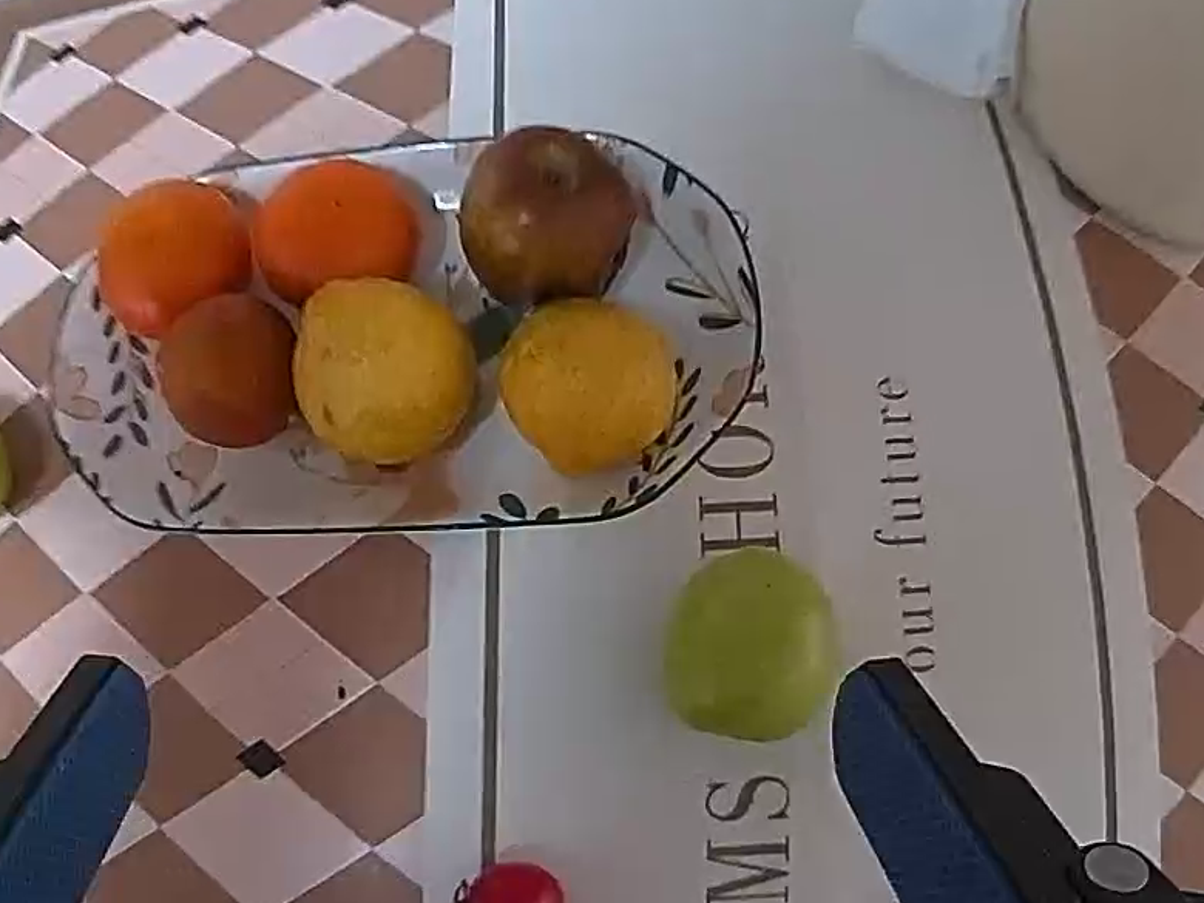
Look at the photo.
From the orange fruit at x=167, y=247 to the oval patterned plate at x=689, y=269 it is 19.7 centimeters.
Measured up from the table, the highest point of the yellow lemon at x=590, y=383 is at 6.1 centimeters.
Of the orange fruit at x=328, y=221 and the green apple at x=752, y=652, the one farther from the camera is the orange fruit.
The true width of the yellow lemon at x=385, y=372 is 6.0 centimeters.
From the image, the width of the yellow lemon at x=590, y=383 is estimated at 5.6 centimeters.
